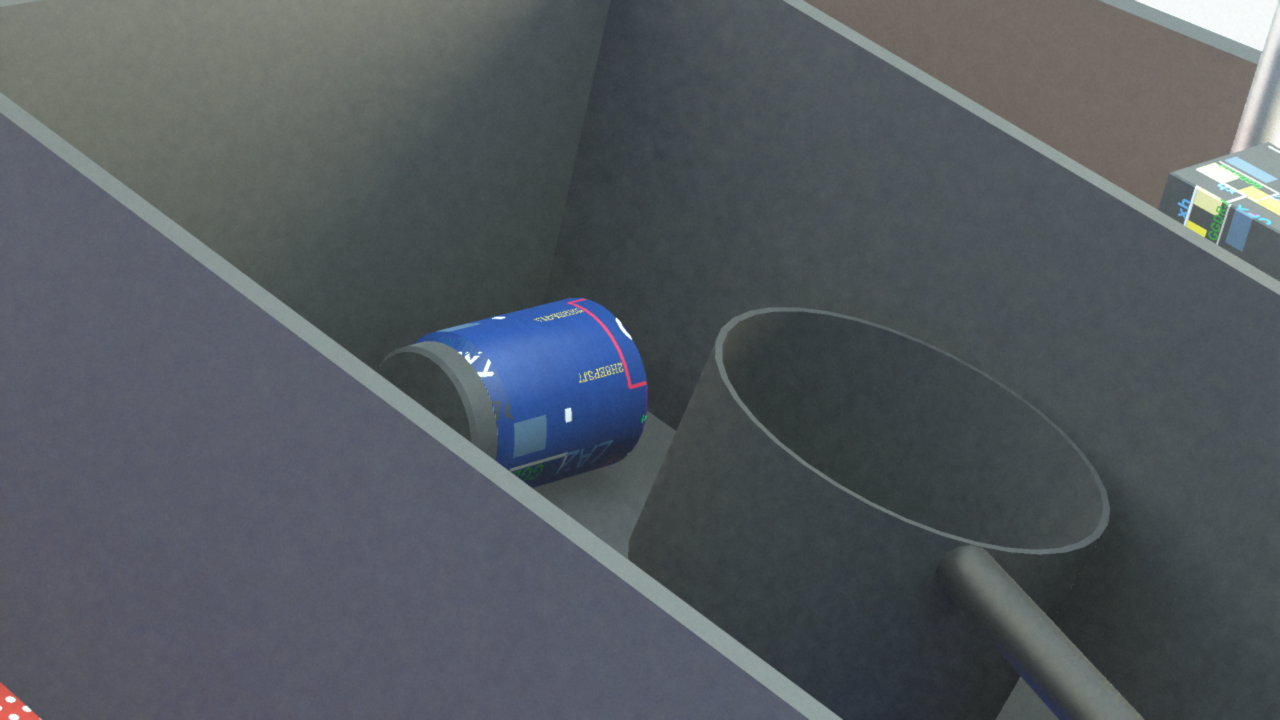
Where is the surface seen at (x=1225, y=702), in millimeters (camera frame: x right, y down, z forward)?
(235, 138, 1481)

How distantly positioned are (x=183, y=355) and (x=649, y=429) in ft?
1.420

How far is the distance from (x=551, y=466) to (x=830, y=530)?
0.223 meters

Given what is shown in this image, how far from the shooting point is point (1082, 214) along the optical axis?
1486mm

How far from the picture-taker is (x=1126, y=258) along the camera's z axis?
147.4cm

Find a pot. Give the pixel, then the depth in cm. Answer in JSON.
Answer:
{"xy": [857, 562], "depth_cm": 138.1}

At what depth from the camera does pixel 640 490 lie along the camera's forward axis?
64.10 inches

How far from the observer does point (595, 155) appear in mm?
1685

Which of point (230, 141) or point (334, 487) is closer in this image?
point (334, 487)

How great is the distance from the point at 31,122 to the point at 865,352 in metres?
0.378

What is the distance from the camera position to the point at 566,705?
3.833ft

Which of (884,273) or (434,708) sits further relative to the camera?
(884,273)

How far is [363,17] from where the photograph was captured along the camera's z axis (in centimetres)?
155.2

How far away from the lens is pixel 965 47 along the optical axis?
6.626ft

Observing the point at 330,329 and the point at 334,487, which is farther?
the point at 330,329

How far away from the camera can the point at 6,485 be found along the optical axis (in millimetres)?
1375

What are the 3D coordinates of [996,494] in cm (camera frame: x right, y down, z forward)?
(14.7, 5.6, 152.3)

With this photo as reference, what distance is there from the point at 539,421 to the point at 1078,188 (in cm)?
24.9
